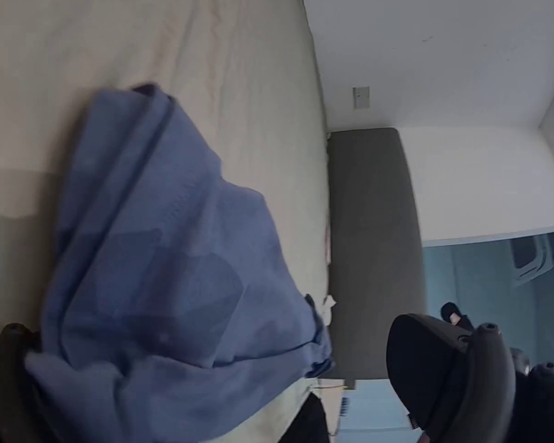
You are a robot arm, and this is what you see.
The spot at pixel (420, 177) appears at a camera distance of 1.47m.
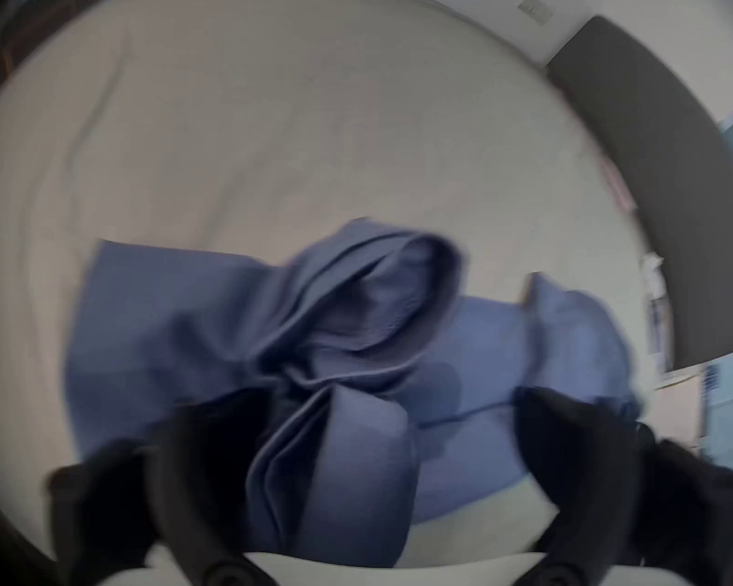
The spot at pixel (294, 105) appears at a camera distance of 0.17m.
